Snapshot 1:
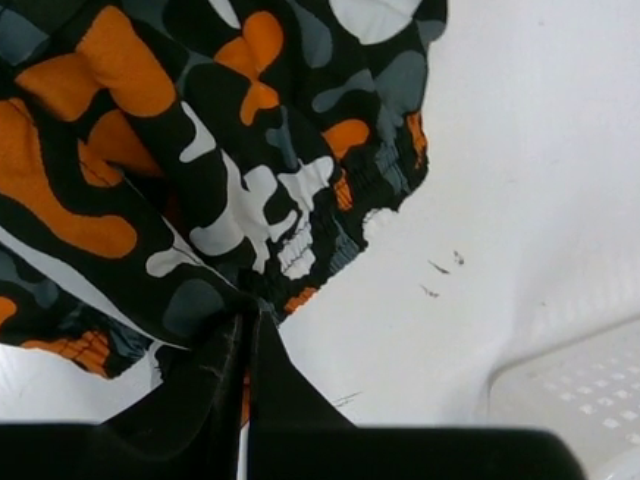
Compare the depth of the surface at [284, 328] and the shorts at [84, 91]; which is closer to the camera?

shorts at [84, 91]

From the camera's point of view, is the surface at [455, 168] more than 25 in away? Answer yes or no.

no

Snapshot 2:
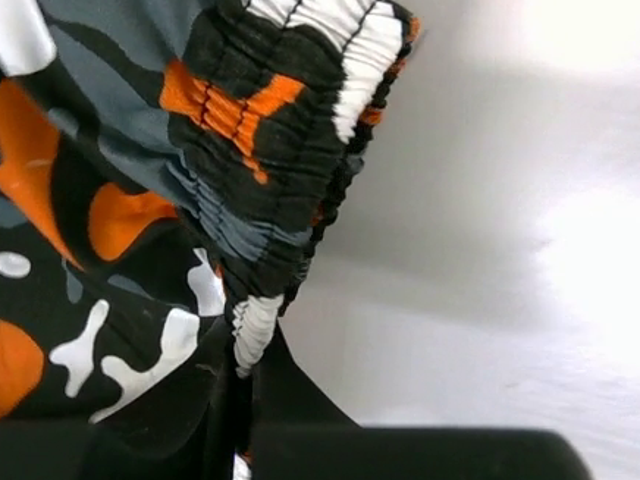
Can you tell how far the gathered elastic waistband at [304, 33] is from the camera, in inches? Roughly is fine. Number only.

4

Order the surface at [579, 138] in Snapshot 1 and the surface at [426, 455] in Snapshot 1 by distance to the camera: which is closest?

surface at [426, 455] in Snapshot 1

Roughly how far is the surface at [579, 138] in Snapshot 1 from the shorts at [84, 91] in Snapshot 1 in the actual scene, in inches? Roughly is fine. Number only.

9

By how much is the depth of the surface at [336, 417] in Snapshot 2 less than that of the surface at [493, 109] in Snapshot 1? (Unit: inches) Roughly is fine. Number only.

8

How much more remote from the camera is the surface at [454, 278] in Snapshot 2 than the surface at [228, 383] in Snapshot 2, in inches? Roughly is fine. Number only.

2

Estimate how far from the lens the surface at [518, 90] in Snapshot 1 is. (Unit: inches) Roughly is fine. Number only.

11

